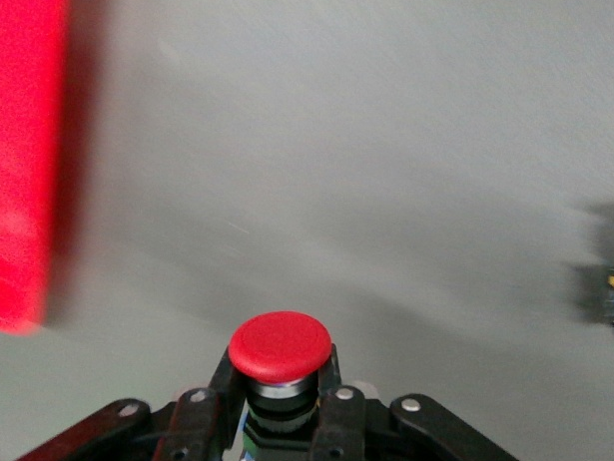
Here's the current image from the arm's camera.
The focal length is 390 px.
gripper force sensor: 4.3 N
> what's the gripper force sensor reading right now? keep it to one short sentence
the gripper force sensor reads 4.3 N.
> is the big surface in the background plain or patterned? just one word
plain
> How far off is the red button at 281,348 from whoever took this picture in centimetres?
around 13.2 cm
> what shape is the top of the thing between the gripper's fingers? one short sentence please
it's round, like a slightly domed disc.
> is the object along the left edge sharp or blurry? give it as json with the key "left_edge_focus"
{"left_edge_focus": "blurry"}
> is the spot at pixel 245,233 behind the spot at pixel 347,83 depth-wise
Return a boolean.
true
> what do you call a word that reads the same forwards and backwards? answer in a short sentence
it's called a palindrome.
